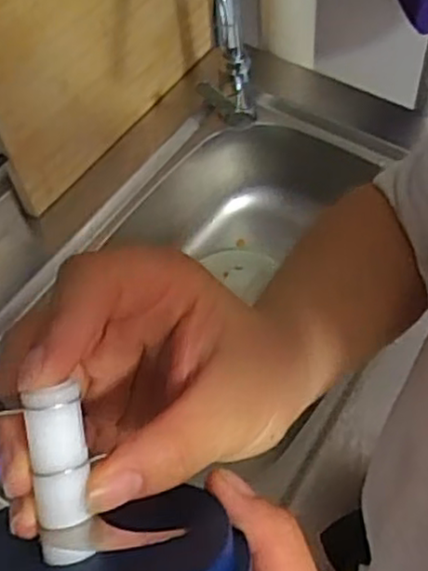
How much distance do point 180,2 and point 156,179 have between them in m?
0.215

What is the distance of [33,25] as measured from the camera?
648 millimetres

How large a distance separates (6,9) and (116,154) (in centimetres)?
25.0

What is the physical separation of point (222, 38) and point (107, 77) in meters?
0.233

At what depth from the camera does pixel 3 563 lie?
0.197 metres

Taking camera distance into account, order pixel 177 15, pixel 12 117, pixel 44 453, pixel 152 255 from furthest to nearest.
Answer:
pixel 177 15, pixel 12 117, pixel 152 255, pixel 44 453

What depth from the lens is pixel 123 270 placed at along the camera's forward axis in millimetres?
202

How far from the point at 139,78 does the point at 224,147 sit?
0.143 metres

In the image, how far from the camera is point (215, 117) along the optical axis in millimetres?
874

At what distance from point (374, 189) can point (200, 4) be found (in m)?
0.565

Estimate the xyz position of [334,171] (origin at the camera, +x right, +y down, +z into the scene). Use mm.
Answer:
(181, -171, 1008)

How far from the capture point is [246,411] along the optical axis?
21.5cm

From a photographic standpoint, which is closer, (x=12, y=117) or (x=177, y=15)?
(x=12, y=117)

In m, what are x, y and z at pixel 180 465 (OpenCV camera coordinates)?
(-0.009, 0.049, 0.194)

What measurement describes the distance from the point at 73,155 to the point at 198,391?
2.003 feet

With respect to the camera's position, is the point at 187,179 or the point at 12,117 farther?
the point at 187,179

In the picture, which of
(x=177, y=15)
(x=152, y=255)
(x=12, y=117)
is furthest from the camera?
(x=177, y=15)

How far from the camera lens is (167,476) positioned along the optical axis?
19.3cm

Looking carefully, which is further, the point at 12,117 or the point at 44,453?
the point at 12,117

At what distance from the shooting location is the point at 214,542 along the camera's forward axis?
0.625ft

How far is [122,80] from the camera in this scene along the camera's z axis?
79.9 centimetres

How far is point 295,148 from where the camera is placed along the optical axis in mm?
994

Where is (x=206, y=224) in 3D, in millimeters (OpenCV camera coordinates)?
(-9, -83, 925)
